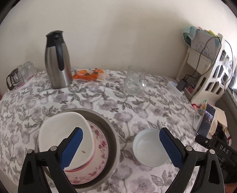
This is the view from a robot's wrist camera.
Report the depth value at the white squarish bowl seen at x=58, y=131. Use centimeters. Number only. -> 17.9
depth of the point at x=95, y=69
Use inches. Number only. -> 19.3
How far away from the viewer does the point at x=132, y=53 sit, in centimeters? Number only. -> 55.8
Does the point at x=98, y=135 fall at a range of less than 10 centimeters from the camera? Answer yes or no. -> No.
